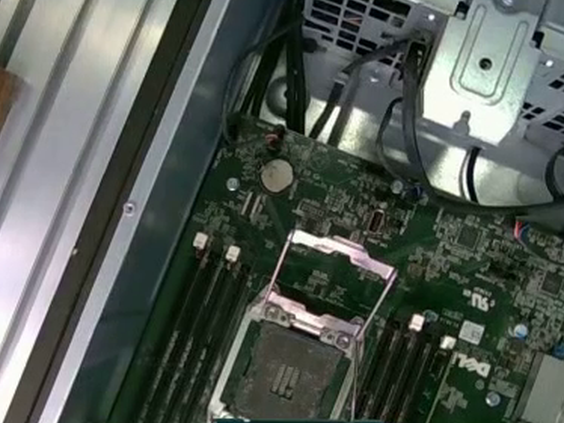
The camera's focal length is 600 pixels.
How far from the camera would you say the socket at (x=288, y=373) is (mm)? approximately 355 millimeters
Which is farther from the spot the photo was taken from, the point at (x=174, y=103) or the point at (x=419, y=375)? the point at (x=419, y=375)
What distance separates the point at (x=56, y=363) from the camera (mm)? approximately 211 millimeters
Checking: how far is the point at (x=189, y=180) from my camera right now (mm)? approximately 338 millimeters
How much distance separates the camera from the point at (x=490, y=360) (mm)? approximately 361 millimeters
